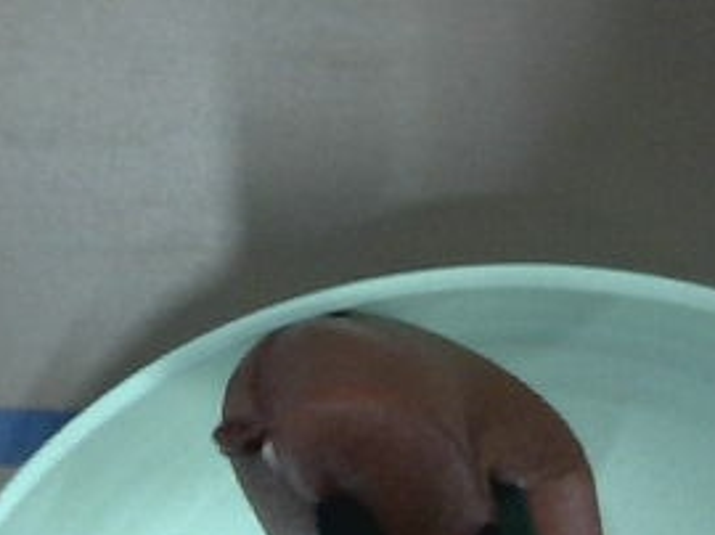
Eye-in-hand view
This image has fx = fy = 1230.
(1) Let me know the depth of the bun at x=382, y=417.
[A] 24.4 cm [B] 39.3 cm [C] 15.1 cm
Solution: [C] 15.1 cm
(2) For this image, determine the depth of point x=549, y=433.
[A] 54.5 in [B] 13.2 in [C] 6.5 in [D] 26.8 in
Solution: [C] 6.5 in
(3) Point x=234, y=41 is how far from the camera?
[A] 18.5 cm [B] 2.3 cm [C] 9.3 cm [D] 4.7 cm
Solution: [A] 18.5 cm
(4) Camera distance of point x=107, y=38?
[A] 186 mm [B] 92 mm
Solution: [A] 186 mm
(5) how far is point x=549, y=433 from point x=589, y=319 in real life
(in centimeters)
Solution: 1.9 cm
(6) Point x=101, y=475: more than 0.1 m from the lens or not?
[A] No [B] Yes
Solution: [B] Yes
